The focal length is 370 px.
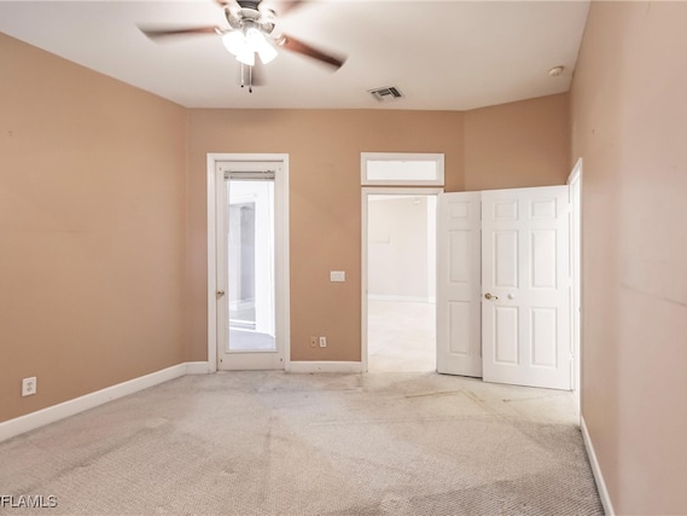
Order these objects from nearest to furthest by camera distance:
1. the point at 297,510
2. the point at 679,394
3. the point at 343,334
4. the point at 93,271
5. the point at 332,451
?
the point at 679,394, the point at 297,510, the point at 332,451, the point at 93,271, the point at 343,334

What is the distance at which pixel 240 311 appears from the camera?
4483 mm

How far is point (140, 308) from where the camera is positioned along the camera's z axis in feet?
12.7

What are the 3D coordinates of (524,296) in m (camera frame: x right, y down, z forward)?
(1.88, 0.40, 3.72)

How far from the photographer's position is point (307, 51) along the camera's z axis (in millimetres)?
2475

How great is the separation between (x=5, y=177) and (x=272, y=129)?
2.40m

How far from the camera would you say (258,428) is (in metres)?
2.93

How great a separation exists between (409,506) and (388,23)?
123 inches

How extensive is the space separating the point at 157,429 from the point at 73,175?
2271mm

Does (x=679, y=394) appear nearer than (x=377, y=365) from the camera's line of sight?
Yes

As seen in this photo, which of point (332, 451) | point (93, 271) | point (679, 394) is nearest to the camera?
point (679, 394)

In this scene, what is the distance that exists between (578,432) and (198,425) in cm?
297

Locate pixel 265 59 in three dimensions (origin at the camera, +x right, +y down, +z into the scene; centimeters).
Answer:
(-50, -127, 239)

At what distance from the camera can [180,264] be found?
4305mm

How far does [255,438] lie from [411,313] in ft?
19.0

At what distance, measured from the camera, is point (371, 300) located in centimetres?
1030

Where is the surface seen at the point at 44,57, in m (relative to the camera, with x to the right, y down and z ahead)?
(-2.42, -1.63, 3.09)

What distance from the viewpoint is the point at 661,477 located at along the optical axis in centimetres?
115

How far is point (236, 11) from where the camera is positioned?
7.36 ft

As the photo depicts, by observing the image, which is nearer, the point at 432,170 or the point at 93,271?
the point at 93,271

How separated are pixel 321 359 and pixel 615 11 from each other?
382 centimetres

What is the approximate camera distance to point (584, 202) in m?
2.55

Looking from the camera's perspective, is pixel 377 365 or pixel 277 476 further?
pixel 377 365
